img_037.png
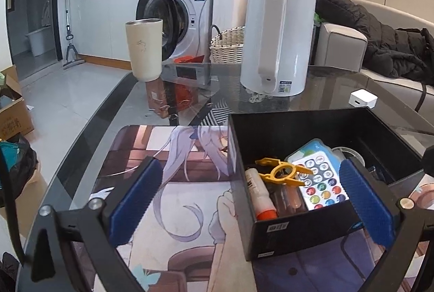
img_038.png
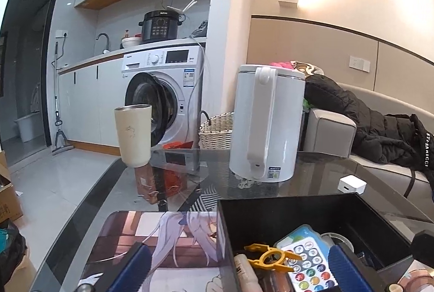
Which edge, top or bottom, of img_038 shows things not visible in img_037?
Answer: Top
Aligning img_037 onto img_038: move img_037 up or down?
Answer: Down
